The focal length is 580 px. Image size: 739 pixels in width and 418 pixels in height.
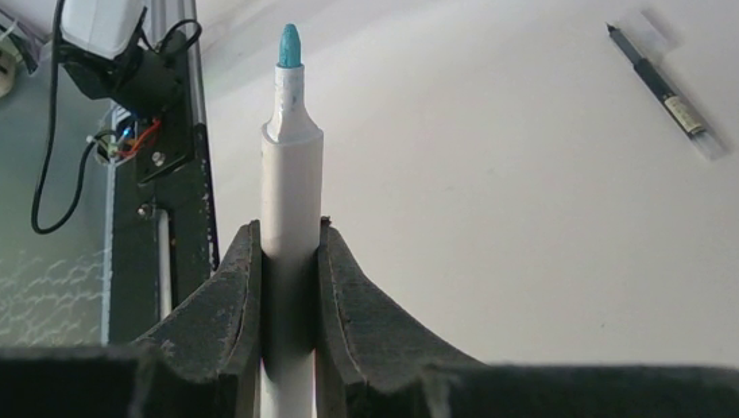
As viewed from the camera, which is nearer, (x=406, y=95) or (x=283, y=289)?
(x=283, y=289)

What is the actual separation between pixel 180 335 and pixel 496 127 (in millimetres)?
368

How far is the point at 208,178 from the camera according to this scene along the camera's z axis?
0.533 metres

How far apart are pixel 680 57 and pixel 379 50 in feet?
0.740

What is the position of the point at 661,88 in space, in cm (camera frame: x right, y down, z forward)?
(17.7, -7.5, 37.4)

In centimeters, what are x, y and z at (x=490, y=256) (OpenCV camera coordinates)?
(7.5, 3.0, 38.3)

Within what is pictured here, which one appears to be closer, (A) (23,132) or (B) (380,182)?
(B) (380,182)

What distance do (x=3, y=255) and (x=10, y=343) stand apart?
0.124 meters

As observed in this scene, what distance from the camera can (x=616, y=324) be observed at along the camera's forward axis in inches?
13.24

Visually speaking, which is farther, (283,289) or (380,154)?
(380,154)

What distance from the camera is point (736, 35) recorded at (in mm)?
375

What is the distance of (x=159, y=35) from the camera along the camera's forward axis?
2.225ft

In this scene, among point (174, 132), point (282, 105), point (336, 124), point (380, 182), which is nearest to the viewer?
point (282, 105)

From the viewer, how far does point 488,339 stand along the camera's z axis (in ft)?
1.187

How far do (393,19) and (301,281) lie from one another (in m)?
0.434

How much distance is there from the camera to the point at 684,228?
34.2cm

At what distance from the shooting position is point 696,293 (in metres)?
0.327

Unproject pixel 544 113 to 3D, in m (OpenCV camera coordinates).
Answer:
(0.117, -0.065, 0.410)

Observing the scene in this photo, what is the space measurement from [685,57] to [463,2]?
0.175 meters

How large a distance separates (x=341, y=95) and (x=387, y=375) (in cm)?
45.1

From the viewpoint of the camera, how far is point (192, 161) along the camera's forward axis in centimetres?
55.0

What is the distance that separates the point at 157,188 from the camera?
557 millimetres

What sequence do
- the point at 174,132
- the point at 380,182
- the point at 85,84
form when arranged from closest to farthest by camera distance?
the point at 380,182 < the point at 85,84 < the point at 174,132
